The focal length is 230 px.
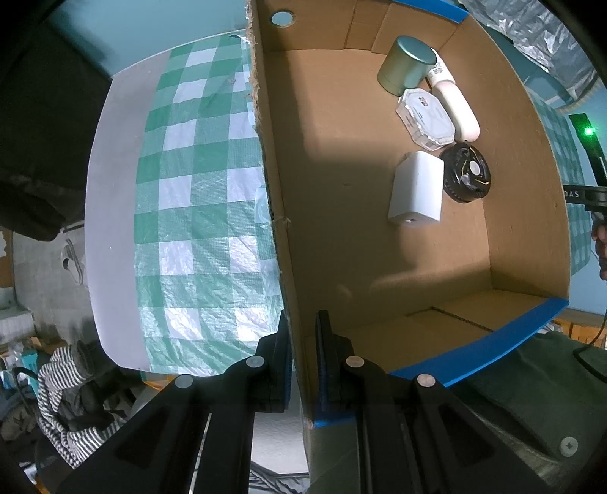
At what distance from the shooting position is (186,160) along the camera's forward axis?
0.18 meters

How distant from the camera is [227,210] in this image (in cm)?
18.6

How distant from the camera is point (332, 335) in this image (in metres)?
0.10

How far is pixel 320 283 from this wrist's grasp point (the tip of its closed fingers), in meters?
0.06

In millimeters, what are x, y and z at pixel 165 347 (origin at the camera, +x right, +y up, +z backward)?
(-131, -88, -184)

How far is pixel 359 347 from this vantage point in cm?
15.0

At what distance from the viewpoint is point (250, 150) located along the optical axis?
0.19m

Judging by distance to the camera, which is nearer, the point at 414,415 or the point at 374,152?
the point at 414,415

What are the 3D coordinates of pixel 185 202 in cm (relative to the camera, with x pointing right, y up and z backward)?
(-10.3, 4.7, -18.4)

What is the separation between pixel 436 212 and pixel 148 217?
243 mm

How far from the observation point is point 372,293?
0.626 ft

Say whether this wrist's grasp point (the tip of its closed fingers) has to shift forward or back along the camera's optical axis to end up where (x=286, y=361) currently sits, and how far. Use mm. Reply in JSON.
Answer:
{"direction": "back", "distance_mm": 48}

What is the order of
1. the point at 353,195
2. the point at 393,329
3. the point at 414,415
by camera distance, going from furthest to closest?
1. the point at 353,195
2. the point at 393,329
3. the point at 414,415

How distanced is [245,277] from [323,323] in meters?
0.10

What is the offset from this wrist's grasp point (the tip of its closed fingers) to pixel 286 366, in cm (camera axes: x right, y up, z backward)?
(-0.6, -0.7, 5.0)

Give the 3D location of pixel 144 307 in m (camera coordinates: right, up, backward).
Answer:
(-0.151, -0.050, -0.183)

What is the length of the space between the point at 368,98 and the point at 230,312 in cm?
24.2

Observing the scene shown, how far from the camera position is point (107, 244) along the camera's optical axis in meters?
0.18

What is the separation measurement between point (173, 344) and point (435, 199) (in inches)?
9.95

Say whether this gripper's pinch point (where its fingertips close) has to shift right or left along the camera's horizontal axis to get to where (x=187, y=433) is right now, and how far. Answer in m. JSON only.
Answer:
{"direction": "left", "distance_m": 0.033}

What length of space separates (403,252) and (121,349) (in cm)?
30.4

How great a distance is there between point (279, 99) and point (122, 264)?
22.2 centimetres

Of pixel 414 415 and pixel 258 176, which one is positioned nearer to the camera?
pixel 414 415

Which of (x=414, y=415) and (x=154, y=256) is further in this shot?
(x=154, y=256)

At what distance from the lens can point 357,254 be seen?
0.19 meters

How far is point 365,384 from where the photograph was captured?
0.216ft

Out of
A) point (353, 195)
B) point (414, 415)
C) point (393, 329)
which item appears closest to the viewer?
point (414, 415)
